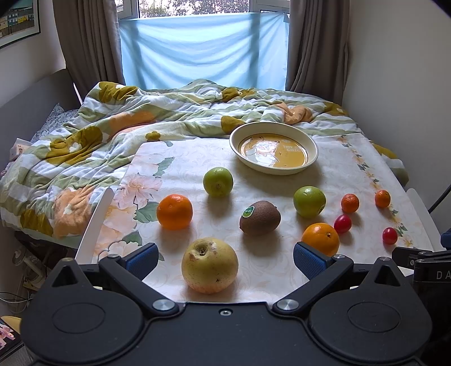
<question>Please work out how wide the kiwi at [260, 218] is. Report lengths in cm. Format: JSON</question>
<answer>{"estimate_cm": 5.9}</answer>
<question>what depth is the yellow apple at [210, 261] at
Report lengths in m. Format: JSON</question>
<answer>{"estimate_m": 0.223}</answer>
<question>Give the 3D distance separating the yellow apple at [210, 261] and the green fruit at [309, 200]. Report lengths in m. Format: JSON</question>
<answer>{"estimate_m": 0.180}</answer>
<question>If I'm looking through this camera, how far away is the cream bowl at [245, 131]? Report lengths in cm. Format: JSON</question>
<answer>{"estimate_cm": 48.8}</answer>
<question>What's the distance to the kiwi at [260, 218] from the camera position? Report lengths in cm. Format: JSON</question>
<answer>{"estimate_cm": 29.2}</answer>
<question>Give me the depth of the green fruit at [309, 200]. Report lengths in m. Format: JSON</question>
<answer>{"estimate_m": 0.308}</answer>
